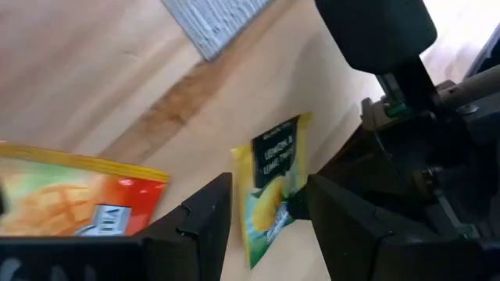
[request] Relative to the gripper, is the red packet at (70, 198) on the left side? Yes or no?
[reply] Yes
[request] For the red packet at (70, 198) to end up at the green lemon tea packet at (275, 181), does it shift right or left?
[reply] right
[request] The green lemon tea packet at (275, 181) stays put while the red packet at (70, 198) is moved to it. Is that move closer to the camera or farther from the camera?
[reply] farther
